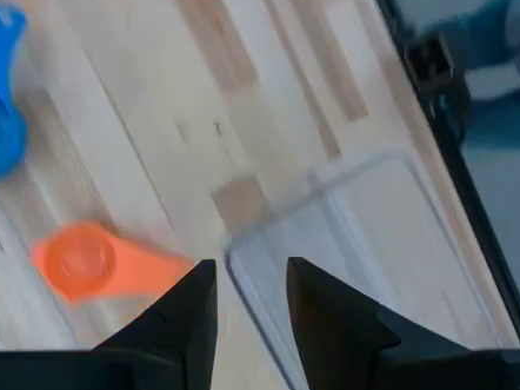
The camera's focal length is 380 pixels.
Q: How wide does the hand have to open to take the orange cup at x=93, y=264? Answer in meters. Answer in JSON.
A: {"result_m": 0.053}
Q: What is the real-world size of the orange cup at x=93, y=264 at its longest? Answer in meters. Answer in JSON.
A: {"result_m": 0.098}
